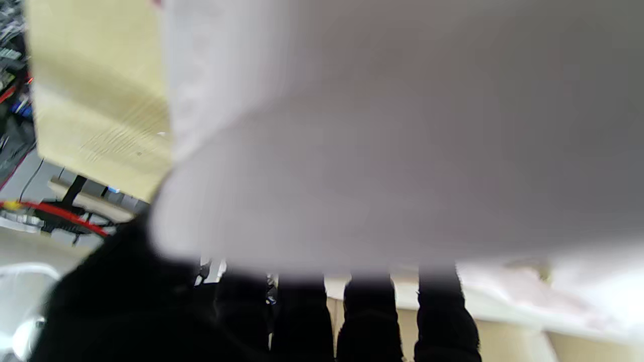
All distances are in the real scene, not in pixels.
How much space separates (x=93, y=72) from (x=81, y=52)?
0.025 metres

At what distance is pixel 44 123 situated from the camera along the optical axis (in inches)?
16.48

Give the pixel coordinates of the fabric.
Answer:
[382, 151]

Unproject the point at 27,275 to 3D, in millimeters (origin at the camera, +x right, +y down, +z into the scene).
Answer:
(-273, 86, 259)

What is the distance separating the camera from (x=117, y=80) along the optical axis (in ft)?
0.824

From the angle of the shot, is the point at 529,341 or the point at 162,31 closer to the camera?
the point at 162,31

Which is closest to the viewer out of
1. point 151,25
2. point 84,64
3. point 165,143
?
point 151,25

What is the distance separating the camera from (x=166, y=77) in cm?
22.7

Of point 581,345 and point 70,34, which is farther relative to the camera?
point 581,345

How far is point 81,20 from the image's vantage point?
0.628 feet

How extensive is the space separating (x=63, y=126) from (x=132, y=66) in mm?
287

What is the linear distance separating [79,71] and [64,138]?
0.283m

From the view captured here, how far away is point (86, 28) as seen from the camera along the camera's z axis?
0.197 metres

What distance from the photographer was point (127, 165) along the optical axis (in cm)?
51.1

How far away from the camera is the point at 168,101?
0.854 ft

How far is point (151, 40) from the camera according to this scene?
0.191m

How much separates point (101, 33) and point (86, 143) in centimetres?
34.0

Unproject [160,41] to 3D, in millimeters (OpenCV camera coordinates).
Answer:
(-105, -100, 189)
